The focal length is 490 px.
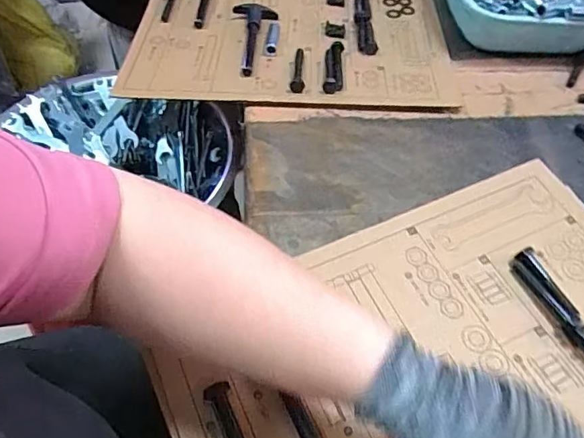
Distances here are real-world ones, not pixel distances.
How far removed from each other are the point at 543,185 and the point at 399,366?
292mm

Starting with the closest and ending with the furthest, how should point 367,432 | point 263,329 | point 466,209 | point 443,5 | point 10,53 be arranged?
point 263,329 → point 367,432 → point 466,209 → point 443,5 → point 10,53

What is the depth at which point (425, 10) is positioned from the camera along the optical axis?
657mm

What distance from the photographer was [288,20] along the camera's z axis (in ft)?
2.056

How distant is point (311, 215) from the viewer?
44.5 centimetres

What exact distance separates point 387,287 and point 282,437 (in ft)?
0.444

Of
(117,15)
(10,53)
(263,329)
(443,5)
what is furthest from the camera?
(10,53)

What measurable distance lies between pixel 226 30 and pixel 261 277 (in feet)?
1.496

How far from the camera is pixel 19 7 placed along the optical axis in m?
1.624

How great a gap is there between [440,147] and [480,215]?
0.099 m

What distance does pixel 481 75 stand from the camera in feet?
1.868

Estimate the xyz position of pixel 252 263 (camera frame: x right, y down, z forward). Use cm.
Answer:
(-2.1, 2.3, 25.9)

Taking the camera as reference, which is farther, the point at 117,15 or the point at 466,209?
the point at 117,15

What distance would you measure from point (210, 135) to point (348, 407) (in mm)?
481

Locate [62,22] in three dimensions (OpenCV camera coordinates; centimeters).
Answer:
(-88.1, -75.5, 185.9)

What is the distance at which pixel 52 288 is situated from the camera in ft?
0.764

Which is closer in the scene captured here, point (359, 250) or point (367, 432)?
point (367, 432)

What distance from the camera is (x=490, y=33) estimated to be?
1.801 ft

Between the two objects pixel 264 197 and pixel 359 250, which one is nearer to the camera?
pixel 359 250

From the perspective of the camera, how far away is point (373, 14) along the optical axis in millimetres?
632

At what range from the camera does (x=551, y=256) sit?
40.7cm

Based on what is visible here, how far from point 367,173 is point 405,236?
0.088 metres

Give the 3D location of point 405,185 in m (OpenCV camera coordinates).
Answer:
(0.107, -0.032, 0.465)
